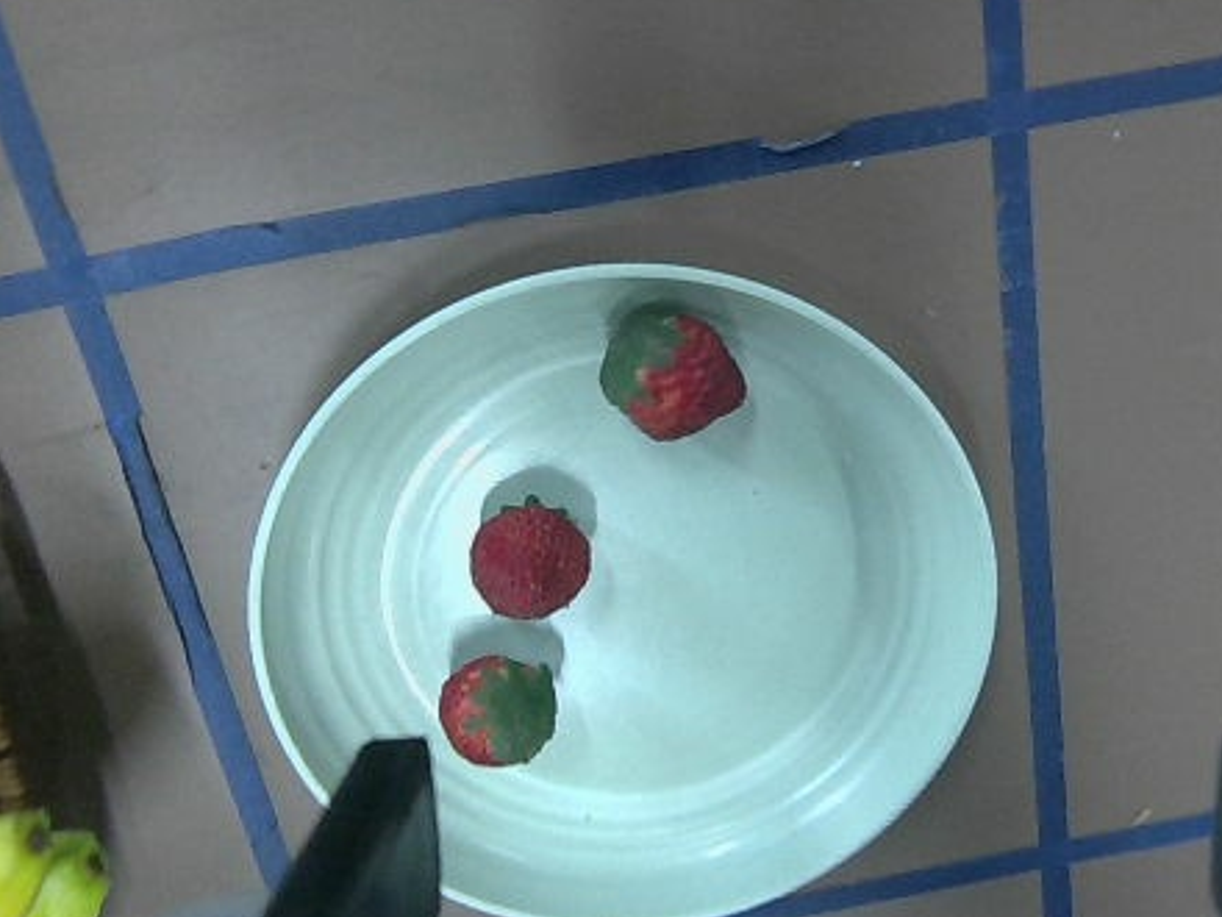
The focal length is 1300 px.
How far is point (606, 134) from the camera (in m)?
0.32
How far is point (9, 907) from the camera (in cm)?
28.3
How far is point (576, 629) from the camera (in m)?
0.36
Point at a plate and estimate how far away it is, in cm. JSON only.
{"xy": [773, 648], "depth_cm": 37.3}
